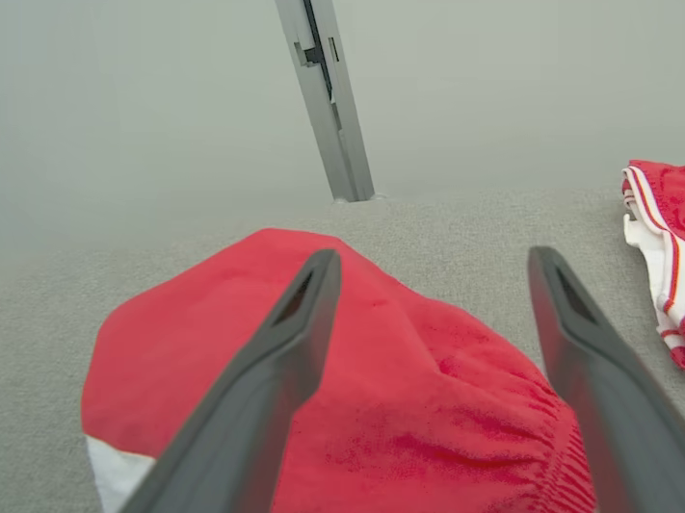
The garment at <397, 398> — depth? 153mm.
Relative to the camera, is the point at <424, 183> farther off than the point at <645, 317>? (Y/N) Y.
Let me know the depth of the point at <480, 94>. 686mm.
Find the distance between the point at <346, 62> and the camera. 710mm.
